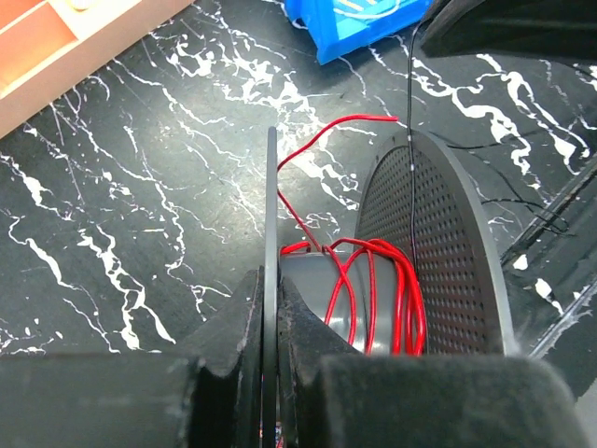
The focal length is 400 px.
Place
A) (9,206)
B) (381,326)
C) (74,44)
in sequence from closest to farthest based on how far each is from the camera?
(381,326)
(74,44)
(9,206)

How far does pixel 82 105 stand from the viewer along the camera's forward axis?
36.2cm

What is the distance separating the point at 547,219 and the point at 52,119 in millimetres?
462

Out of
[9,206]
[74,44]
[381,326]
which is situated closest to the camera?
[381,326]

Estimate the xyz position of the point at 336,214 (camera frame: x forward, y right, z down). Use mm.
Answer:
(365, 33, -9)

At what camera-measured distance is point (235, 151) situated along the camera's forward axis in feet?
1.199

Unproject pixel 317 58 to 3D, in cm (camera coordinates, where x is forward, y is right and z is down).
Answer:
(35.2, 1.6, -14.4)

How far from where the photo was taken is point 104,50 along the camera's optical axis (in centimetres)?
35.3

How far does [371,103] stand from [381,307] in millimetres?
254

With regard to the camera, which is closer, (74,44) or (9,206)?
(74,44)

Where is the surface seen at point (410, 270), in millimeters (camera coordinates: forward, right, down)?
(169, 46, 19)

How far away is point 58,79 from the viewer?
34.3cm

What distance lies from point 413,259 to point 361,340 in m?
0.040

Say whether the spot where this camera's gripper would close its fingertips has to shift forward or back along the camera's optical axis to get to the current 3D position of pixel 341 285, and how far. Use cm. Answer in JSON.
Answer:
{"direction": "forward", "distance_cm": 2.8}

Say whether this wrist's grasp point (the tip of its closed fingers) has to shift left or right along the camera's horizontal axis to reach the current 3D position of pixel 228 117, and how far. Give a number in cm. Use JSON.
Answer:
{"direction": "left", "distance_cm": 5.4}

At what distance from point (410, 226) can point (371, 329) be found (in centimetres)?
4.7

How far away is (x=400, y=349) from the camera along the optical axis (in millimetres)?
164

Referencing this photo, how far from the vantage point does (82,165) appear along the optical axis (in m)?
0.357

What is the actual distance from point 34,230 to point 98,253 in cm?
6.3

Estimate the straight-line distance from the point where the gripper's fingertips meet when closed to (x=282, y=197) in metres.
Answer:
0.216

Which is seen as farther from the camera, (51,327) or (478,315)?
(51,327)

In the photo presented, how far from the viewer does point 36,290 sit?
34.4 cm

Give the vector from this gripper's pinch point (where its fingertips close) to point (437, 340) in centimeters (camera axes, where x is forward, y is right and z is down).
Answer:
(0.1, 6.1, 2.4)

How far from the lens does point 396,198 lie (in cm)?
19.5

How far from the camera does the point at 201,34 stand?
374mm

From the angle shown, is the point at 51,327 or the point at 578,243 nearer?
the point at 51,327

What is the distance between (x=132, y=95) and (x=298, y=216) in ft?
0.623
